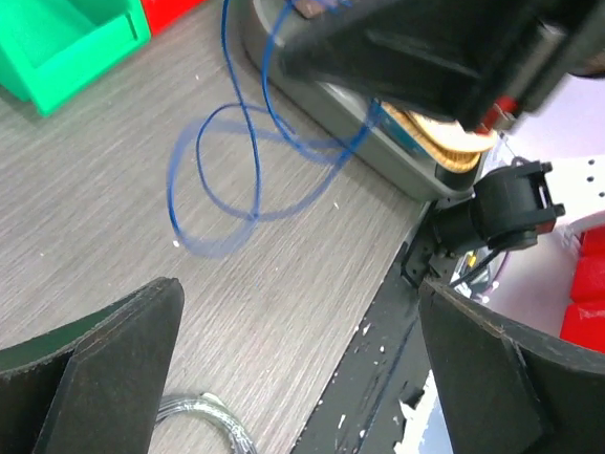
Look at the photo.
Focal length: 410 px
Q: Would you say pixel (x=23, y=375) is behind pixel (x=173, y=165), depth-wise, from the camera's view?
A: no
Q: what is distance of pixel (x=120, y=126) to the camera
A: Maybe 34.9 cm.
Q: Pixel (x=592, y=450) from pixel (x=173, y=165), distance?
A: Roughly 35.4 cm in a straight line.
